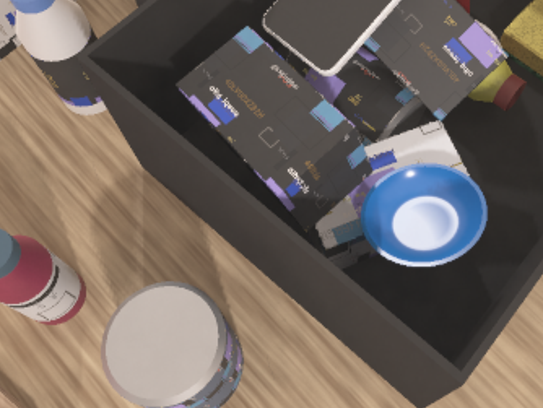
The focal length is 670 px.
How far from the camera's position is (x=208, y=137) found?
0.591 m

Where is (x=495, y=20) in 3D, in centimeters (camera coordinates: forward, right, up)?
(61.5, 21.6, 17.8)

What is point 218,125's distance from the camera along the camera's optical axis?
436 mm

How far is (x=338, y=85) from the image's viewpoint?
520 mm

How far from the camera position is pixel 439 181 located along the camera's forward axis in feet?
1.542

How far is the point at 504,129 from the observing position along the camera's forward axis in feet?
1.881

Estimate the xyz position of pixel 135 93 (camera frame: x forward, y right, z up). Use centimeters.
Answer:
(49.7, -9.8, 8.1)

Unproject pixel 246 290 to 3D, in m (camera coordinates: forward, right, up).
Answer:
(0.544, -0.019, -0.067)

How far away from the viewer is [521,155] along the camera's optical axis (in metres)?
0.563

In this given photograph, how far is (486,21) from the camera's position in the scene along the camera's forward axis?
0.615 meters

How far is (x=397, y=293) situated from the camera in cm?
53.0

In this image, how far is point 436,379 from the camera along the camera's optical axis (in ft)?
1.242
